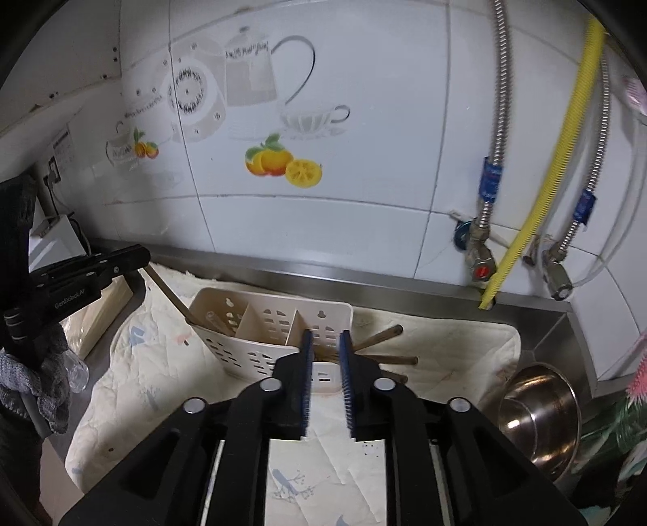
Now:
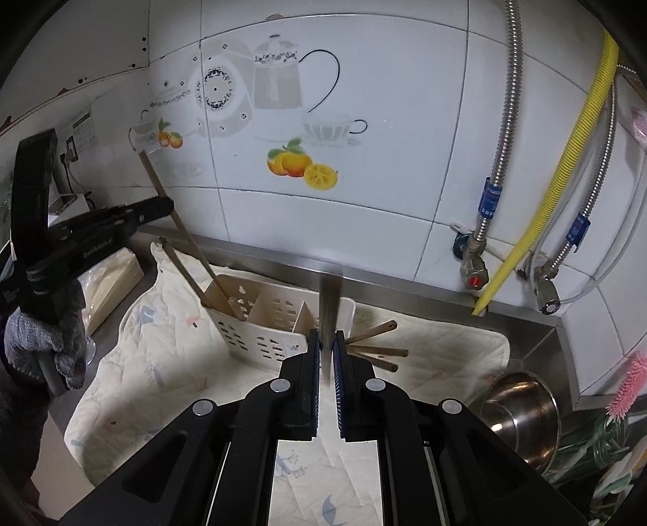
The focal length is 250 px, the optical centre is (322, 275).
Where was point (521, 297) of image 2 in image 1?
[528, 285]
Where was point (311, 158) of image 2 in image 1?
[292, 153]
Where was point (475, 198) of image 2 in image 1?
[473, 182]
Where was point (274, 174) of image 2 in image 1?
[254, 175]
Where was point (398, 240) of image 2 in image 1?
[394, 235]
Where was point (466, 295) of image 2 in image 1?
[471, 288]
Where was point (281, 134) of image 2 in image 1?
[257, 131]
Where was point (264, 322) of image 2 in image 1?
[256, 336]
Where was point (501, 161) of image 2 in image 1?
[498, 138]
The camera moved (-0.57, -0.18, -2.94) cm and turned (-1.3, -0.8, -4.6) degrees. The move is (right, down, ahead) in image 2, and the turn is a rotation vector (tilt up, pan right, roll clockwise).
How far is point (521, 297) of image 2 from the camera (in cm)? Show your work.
Match in image 1: (528, 285)
Lens distortion: too large to triangulate
Estimated depth ≈ 31.8 cm
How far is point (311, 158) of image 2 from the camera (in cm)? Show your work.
Match in image 1: (292, 153)
Lens distortion: too large to triangulate
Estimated depth ≈ 29.2 cm
